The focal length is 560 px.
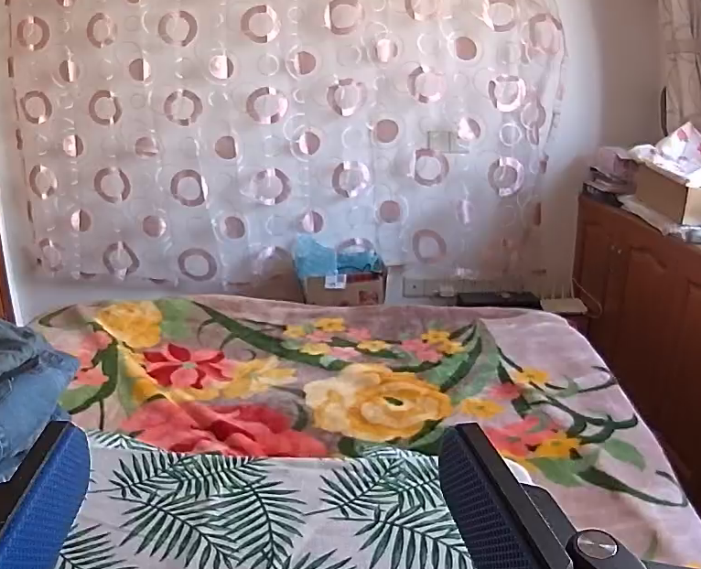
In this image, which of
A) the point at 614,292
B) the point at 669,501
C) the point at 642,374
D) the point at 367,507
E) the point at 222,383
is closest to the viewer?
the point at 367,507

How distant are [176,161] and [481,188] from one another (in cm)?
116.1

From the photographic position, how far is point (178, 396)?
1.113 metres

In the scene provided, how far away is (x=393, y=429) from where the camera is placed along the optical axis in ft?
3.389

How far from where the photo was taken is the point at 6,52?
1.871 m

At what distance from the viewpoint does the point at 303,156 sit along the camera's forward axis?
6.808ft

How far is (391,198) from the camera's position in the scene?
2132 millimetres

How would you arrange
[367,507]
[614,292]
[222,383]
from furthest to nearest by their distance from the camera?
1. [614,292]
2. [222,383]
3. [367,507]

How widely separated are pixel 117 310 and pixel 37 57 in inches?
50.16

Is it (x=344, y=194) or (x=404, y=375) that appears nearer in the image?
(x=404, y=375)

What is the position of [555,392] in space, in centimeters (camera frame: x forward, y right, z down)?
(113.7, 43.8, 22.4)

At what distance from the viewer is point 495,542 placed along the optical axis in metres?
0.086

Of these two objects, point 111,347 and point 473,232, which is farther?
point 473,232

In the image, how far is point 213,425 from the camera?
1.014m

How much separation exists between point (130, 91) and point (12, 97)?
0.535 metres

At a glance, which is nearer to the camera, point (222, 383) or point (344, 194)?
point (222, 383)

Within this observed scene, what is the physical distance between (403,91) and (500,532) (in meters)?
2.073

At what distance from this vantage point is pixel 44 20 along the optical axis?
1848 millimetres

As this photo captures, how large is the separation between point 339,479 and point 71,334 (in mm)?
1005

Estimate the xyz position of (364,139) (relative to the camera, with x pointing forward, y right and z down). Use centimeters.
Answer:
(206.6, 6.1, -53.5)

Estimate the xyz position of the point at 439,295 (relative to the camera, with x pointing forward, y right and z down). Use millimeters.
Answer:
(2138, 339, 43)

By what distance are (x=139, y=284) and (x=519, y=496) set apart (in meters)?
2.270

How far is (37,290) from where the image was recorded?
7.154ft
